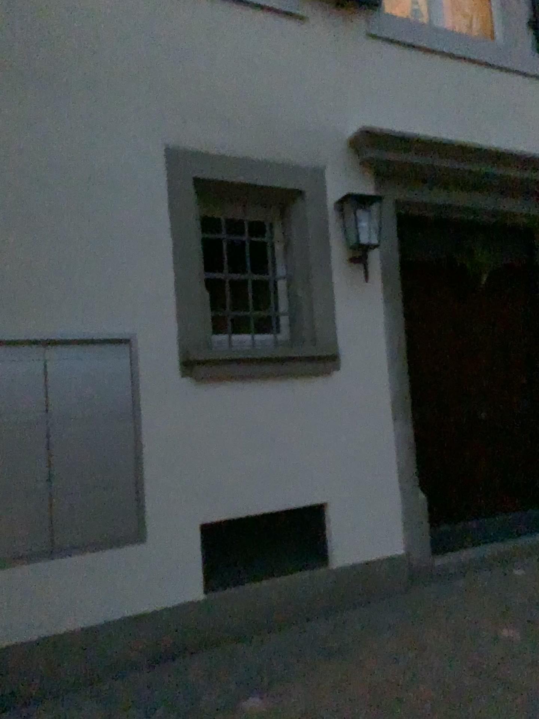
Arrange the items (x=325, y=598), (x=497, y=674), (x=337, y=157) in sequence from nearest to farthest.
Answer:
1. (x=497, y=674)
2. (x=325, y=598)
3. (x=337, y=157)

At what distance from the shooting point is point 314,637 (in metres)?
3.00

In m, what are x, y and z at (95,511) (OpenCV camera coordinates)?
(-0.82, 0.75, 2.81)

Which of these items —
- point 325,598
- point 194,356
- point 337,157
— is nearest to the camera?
point 194,356

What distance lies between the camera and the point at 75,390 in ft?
9.25

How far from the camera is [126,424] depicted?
292 centimetres

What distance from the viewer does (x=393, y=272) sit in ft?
12.3

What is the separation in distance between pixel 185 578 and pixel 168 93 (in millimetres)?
2547

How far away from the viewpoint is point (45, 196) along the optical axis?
2.86 m

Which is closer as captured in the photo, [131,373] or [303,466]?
[131,373]

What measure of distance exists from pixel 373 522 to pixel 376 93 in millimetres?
2705

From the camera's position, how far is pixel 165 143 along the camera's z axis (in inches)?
125

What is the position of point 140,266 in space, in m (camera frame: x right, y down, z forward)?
(-0.65, -0.43, 3.04)

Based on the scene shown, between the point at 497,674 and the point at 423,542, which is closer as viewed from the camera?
the point at 497,674

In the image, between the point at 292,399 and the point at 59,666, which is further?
the point at 292,399

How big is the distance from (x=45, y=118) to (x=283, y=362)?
1.73 metres

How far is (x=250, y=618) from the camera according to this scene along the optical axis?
3.09 m

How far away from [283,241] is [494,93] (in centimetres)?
207

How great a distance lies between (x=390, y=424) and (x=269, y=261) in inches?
49.3

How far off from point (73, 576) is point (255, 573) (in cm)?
102

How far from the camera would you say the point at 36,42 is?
291 cm

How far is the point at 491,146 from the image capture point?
13.8ft

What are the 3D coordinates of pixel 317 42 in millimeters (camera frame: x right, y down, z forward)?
(302, -1909, 3670)
